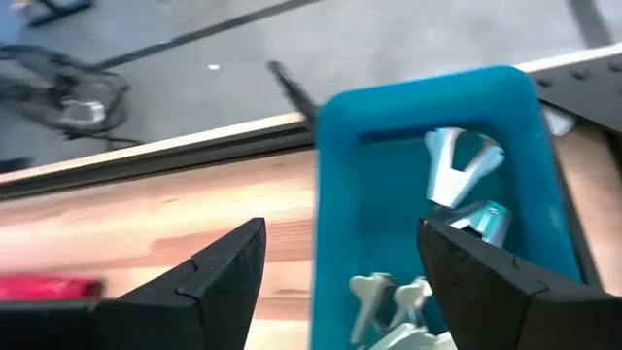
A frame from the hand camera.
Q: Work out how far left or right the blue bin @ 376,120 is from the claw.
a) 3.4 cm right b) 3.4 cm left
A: a
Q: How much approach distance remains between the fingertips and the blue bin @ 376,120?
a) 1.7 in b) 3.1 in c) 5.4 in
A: c
